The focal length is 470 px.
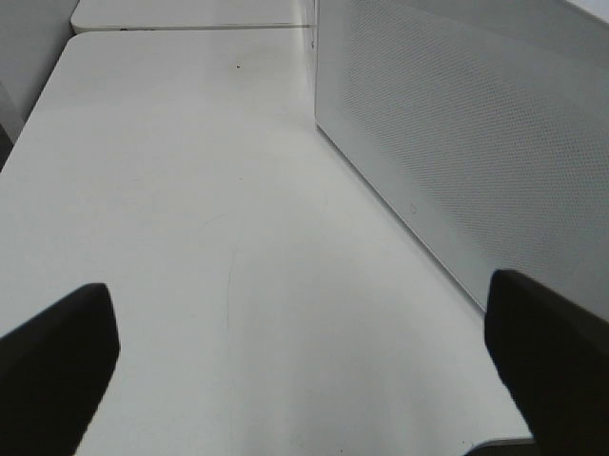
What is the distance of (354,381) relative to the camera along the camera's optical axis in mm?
366

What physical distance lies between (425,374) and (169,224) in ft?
0.895

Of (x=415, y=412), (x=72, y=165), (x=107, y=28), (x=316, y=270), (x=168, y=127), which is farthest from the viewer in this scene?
(x=107, y=28)

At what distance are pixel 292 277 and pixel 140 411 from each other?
0.160 meters

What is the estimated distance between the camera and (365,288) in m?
0.419

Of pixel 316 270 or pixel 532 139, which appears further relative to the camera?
pixel 316 270

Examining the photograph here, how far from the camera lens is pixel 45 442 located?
0.090 meters

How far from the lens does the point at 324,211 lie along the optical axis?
479mm

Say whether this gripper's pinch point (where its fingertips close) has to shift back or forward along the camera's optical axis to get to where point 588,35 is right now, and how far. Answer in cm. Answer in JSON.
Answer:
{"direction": "forward", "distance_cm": 11.1}

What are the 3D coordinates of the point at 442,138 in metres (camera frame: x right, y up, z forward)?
(0.107, 0.053, 0.361)

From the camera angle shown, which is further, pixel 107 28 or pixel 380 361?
pixel 107 28

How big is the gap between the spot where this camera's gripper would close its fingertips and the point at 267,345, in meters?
0.278

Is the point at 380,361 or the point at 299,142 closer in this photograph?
the point at 380,361

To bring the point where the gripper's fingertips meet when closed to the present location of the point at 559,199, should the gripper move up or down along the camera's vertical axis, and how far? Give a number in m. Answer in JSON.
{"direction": "up", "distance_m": 0.036}

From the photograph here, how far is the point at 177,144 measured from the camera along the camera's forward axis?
0.545 m

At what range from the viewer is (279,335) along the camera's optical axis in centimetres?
39.0

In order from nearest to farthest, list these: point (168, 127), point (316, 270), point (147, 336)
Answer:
point (147, 336) → point (316, 270) → point (168, 127)

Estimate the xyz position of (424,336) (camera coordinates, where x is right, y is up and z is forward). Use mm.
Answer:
(101, -107, 390)

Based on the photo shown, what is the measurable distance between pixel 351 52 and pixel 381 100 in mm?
55

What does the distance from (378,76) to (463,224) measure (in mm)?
146

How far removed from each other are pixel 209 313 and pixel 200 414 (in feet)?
0.272

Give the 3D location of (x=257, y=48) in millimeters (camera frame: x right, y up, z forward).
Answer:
(-65, 229, 680)

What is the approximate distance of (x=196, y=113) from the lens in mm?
582

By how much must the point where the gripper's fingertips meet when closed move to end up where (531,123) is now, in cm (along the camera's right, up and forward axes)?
(13.7, 8.2, 16.2)

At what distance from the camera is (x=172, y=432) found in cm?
34.1

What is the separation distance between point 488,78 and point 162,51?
20.12 inches

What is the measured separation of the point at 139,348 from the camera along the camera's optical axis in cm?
38.3
